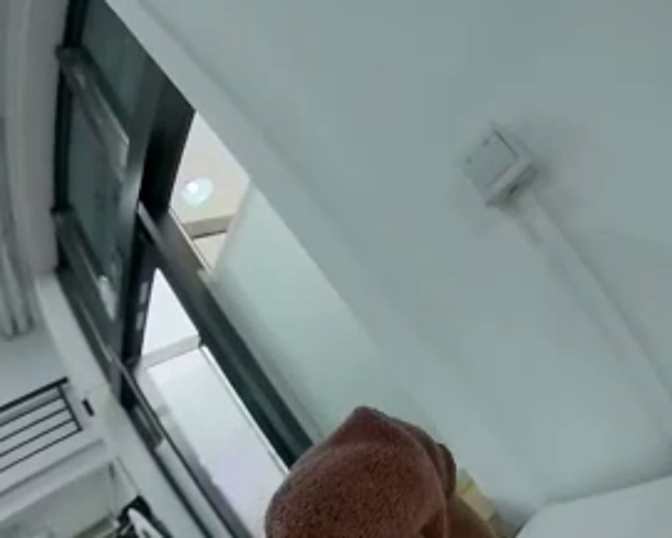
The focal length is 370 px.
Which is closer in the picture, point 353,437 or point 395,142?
point 353,437

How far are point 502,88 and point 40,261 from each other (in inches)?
192.17

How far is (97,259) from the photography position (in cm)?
318.7

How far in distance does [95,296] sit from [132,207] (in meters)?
1.784

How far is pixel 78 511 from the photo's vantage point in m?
3.053

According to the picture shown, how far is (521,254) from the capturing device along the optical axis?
52.4 cm

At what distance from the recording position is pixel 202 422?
8.848ft

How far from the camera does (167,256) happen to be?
1.780m

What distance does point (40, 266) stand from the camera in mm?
3851

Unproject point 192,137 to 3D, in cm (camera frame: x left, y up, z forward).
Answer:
(65.6, 62.8, 173.6)

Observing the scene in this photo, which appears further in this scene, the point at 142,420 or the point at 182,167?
the point at 142,420

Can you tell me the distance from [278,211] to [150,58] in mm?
1221

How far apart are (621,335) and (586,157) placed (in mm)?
243

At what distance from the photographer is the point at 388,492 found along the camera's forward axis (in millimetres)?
82

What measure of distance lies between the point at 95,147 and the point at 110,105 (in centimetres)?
48.8

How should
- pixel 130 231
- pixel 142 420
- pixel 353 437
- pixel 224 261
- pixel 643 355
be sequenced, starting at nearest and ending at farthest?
pixel 353 437 → pixel 643 355 → pixel 224 261 → pixel 130 231 → pixel 142 420

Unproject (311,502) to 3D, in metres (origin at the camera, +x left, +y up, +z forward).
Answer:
(0.007, -0.057, 0.080)

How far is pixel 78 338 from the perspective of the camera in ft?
11.826

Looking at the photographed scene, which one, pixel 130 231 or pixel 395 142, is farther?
pixel 130 231

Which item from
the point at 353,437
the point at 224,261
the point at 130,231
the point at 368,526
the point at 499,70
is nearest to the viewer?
the point at 368,526

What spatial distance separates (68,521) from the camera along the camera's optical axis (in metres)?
2.938

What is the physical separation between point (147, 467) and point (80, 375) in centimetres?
121.8

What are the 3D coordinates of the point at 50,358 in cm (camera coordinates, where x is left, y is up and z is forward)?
(349.4, -88.3, 390.2)
